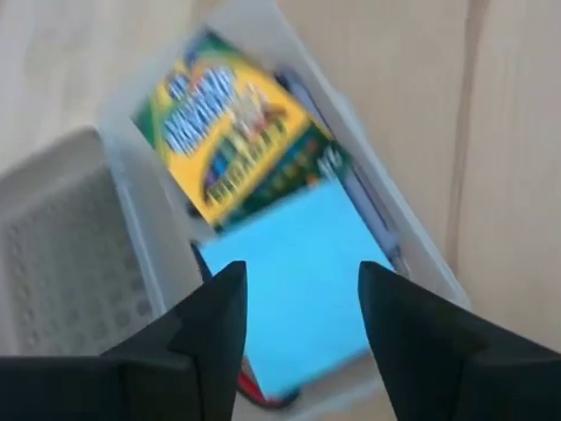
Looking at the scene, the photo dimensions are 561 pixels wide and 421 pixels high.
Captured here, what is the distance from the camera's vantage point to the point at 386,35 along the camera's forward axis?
0.213 metres

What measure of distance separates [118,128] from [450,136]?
22.2cm

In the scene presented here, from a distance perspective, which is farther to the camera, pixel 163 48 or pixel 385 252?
pixel 163 48

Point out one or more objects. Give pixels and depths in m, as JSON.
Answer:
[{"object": "yellow-green crayon box", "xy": [227, 138], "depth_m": 0.188}, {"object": "light-blue square notepad", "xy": [310, 275], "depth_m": 0.168}]

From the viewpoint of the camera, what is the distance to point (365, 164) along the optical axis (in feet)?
0.609

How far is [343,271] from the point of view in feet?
0.536

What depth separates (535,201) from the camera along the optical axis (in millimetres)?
169

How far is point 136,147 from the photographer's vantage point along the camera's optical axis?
0.257 meters

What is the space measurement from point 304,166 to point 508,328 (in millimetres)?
112

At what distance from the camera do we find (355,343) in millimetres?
157

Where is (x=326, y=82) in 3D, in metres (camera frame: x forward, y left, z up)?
(0.219, -0.026, 0.074)

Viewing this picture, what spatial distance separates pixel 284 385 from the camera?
162 millimetres

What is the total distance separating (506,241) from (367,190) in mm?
65

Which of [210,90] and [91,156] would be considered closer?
[210,90]

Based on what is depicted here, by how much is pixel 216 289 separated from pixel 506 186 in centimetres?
15.0

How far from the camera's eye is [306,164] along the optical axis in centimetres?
17.6

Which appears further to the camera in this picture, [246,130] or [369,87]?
[369,87]

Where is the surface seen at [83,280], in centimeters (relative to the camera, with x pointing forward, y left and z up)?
(24.5, 13.0, -4.6)
